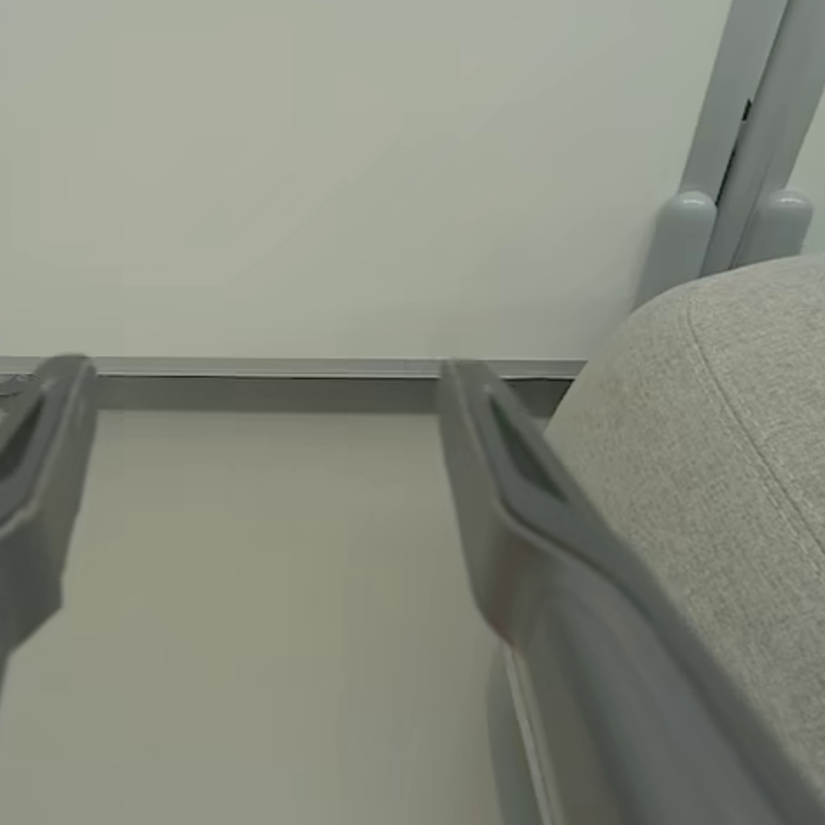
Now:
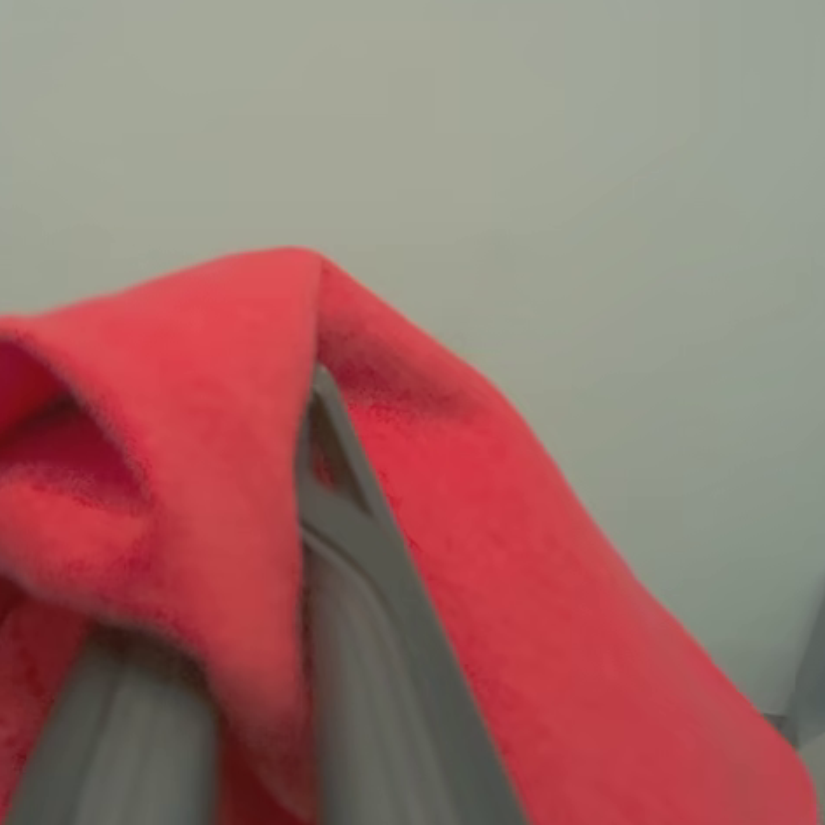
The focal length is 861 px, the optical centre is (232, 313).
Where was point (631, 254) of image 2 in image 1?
out of view
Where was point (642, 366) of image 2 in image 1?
[469, 10]
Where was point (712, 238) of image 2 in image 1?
out of view
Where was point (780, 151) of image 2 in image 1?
out of view
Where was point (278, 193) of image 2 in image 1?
out of view
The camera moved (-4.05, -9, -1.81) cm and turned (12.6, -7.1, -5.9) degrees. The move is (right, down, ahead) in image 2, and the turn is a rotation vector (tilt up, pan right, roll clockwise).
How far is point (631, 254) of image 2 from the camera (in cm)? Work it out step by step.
Same point in image 1: out of view, so can't triangulate
Depth ≈ 55.7 cm
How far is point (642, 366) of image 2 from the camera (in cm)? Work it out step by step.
Same point in image 1: (469, 10)
Lens distortion: small
Without the rotation = (469, 10) rotated by (-12.6, 7.1, 5.9) degrees = (594, 233)
Parallax in y = 233 - 366 = -133 px
Pixels from centre = 233 - 313 = -80 px
Depth = (focal length · move down - pixels from centre · move ahead) / parallax = (861 · (-9) - (-80) · (-1.81)) / (-133) = (-7749 - 144.8) / (-133) = -7893.8 / (-133) = 59.4 cm
